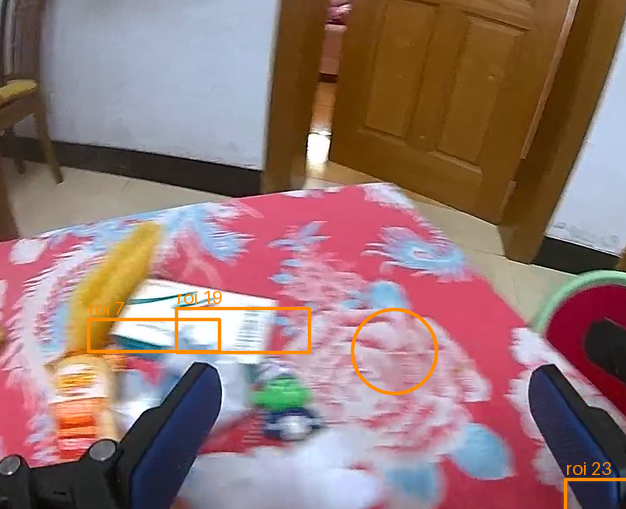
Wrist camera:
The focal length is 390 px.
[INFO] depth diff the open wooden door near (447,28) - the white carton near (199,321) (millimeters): 941
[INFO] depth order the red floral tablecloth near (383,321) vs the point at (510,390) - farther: red floral tablecloth near (383,321)
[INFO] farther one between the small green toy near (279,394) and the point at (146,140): point at (146,140)
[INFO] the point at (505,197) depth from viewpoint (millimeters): 1350
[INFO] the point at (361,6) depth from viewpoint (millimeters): 1272
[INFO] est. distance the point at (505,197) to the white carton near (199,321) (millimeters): 1410
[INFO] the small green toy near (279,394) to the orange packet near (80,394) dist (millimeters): 107
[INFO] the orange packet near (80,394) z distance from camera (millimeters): 166
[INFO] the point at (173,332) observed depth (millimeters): 209
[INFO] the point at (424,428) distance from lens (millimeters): 193
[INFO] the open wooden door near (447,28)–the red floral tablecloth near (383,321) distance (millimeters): 1306
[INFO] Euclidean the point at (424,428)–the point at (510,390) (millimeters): 67
